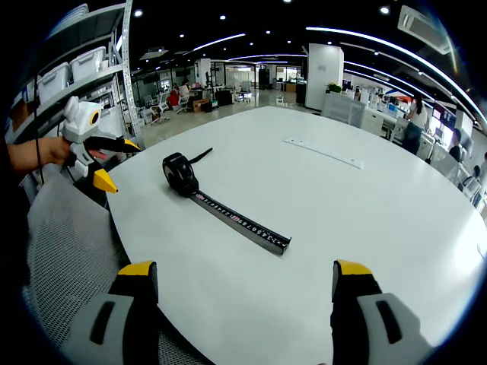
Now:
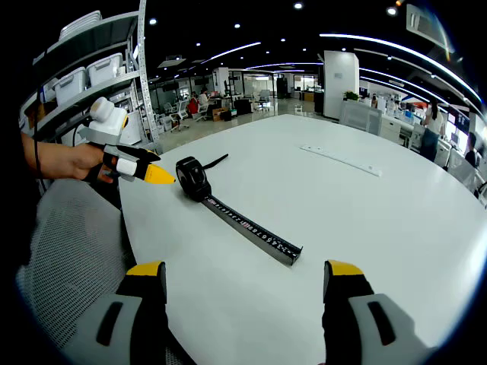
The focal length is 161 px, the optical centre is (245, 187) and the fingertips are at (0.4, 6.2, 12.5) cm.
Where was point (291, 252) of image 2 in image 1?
[281, 243]
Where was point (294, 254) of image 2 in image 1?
[284, 244]
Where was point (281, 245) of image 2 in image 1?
[270, 236]
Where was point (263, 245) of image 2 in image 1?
[253, 237]
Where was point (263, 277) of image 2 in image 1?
[256, 268]
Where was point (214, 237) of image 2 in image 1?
[203, 231]
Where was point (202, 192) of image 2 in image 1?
[190, 187]
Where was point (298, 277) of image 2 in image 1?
[288, 267]
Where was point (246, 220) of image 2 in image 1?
[235, 214]
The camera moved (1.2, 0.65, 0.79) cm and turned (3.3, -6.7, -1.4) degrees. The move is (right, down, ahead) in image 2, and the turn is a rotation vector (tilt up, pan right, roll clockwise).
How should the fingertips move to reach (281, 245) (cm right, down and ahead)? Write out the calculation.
Match in image 1: (270, 236)
Lens distortion: small
Without the rotation = (270, 236) rotated by (-3.3, 6.7, 1.4) degrees = (289, 249)
Disparity in x = 289 - 281 = 8 px, too small to triangulate
Depth by eye ~ 21.9 cm
Right of the camera ~ 5.1 cm
Down from the camera ~ 8.3 cm
From the fingertips = (right, down, depth) - fingertips = (5.1, 8.3, 21.9) - (0.4, 6.2, 12.5) = (4.7, 2.1, 9.4) cm
Between the fingers? no
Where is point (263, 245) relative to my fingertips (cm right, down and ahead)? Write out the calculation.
Match in image 1: (253, 237)
Lens distortion: small
Without the rotation = (253, 237) rotated by (-3.3, 6.7, 1.4) degrees = (271, 248)
Disparity in x = 271 - 263 = 8 px, too small to triangulate
Depth by eye ~ 22.9 cm
Right of the camera ~ 2.6 cm
Down from the camera ~ 8.6 cm
From the fingertips = (right, down, depth) - fingertips = (2.6, 8.6, 22.9) - (0.4, 6.2, 12.5) = (2.2, 2.4, 10.4) cm
Between the fingers? no
